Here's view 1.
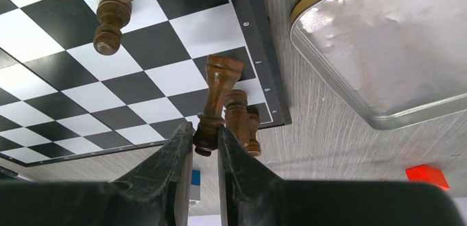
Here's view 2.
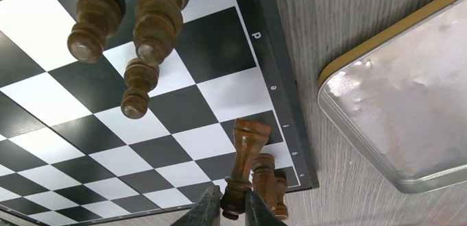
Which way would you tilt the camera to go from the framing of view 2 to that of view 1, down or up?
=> down
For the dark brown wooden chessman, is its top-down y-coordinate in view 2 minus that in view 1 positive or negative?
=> positive
